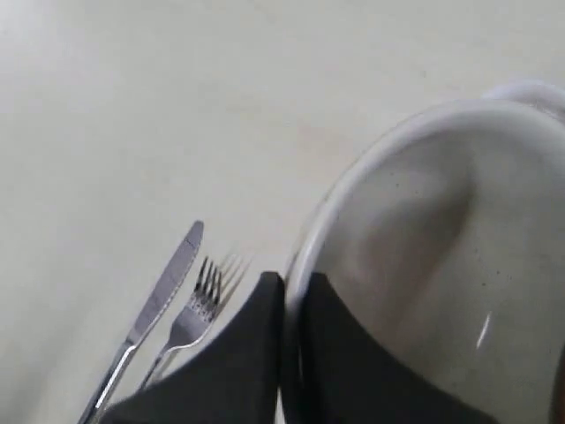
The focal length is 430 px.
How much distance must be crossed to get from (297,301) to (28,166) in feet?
1.329

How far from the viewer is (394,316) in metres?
0.164

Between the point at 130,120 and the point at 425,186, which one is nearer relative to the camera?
the point at 425,186

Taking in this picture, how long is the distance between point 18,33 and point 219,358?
0.535 metres

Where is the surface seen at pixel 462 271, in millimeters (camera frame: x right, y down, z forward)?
(68, 29, 165)

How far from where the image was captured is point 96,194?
37.6 cm

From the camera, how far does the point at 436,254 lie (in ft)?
0.541

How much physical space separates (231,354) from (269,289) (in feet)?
0.097

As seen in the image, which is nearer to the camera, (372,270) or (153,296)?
(372,270)

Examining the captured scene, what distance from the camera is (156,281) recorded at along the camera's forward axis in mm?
329

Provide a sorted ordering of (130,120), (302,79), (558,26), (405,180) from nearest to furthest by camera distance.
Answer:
(405,180)
(558,26)
(302,79)
(130,120)

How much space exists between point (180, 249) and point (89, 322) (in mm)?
98

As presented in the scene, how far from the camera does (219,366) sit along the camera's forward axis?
2.78 inches

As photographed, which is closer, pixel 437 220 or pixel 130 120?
pixel 437 220

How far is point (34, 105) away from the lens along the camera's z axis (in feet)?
1.442

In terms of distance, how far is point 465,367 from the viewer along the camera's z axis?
0.162 metres

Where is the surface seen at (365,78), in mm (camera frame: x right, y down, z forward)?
(58, -80, 300)

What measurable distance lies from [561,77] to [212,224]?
24.0 centimetres

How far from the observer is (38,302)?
0.372m

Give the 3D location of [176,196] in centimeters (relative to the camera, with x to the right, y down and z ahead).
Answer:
(-8.3, 0.1, 34.1)

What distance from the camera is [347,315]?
92 millimetres

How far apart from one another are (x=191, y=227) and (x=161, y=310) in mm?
64

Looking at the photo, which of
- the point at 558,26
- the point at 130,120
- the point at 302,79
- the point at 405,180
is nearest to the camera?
the point at 405,180
